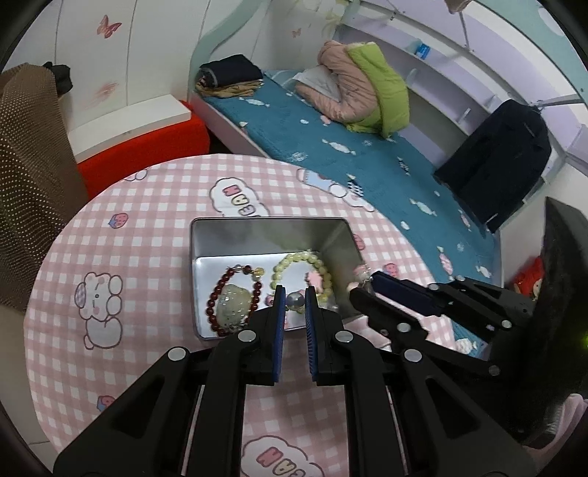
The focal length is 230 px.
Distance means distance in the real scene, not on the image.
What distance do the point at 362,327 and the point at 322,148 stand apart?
0.860 m

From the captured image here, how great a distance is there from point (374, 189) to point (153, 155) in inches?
39.21

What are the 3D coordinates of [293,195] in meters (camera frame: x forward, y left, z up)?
(0.307, 0.002, 0.057)

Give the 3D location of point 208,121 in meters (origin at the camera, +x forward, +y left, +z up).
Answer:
(1.002, 0.448, 0.596)

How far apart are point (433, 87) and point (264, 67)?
117.7cm

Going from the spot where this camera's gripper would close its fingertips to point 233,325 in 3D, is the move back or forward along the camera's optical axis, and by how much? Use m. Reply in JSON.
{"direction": "forward", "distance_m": 0.055}

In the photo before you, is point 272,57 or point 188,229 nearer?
point 188,229

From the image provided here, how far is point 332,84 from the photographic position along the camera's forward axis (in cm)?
108.0

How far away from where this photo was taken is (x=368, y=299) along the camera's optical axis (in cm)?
13.3

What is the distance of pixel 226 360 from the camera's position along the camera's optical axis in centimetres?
6.5

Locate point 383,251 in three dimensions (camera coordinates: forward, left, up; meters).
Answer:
(0.304, -0.127, -0.021)

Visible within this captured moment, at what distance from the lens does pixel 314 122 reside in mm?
1069

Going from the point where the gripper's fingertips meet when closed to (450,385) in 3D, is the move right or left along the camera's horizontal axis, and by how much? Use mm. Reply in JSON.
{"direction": "right", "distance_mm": 50}

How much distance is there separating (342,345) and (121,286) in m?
0.210

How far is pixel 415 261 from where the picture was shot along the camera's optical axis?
31.3 cm

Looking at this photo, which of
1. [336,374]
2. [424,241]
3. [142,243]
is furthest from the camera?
[424,241]

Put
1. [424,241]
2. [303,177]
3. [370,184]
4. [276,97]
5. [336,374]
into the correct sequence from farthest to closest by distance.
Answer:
[276,97]
[370,184]
[424,241]
[303,177]
[336,374]

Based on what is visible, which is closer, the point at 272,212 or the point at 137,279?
the point at 137,279

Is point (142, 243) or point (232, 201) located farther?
point (232, 201)

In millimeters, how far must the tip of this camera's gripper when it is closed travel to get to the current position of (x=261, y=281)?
97

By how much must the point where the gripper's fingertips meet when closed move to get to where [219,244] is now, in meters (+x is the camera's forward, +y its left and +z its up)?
(0.070, 0.068, 0.027)

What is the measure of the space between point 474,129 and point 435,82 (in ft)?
1.358

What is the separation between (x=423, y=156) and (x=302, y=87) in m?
0.978

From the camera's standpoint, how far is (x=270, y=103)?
1.052 m

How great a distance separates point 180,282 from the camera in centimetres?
19.5

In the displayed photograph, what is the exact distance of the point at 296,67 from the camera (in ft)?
4.548

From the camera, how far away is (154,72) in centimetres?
75.9
